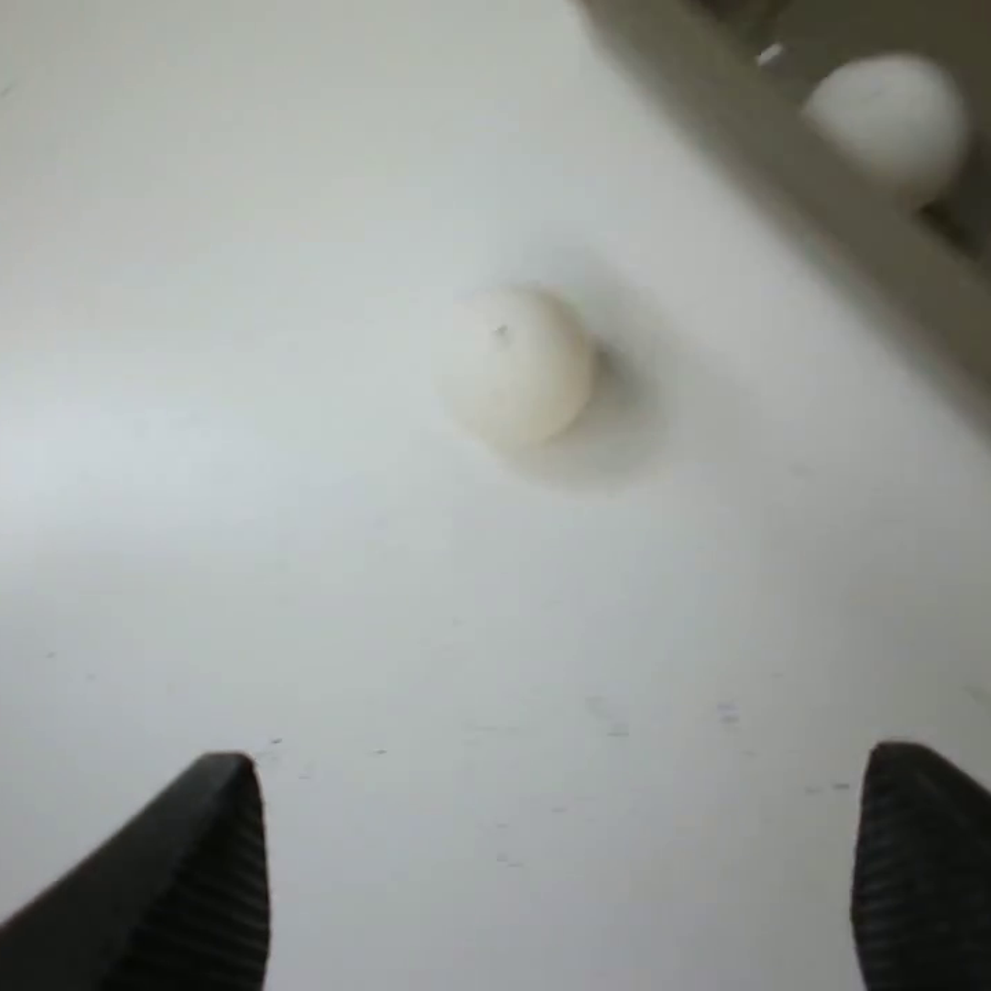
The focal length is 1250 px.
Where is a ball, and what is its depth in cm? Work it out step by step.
Pixel: (885, 108)
Opposite edges: (841, 67), (960, 170)
Apparent size = sqrt((960 - 841)**2 + (170 - 67)**2) = 157 px
Physical size ~ 3.8 cm
Depth = focal length * physical size / apparent size = 1250 * 3.8 / 157 = 30.3 cm
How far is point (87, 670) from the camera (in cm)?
30.7
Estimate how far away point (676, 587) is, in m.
0.307
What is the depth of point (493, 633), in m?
0.306
